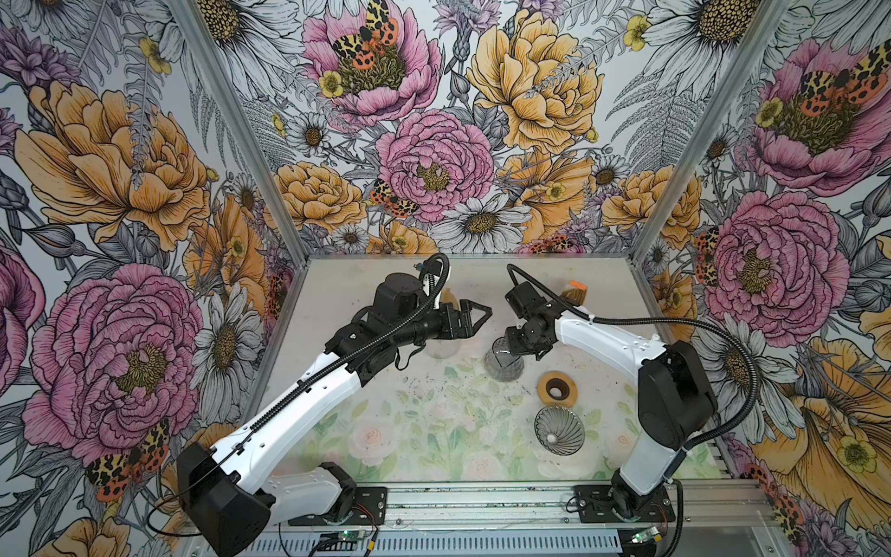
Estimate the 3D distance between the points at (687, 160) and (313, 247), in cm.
121.6
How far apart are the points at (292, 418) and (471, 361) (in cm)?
59.5
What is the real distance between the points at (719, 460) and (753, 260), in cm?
47.5
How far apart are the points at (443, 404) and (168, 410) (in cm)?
57.7
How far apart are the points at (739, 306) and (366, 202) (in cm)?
104.8
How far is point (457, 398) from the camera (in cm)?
91.3
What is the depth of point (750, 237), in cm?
81.6
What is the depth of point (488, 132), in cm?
95.9
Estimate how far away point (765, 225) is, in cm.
77.3
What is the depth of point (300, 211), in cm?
115.0
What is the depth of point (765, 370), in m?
0.77
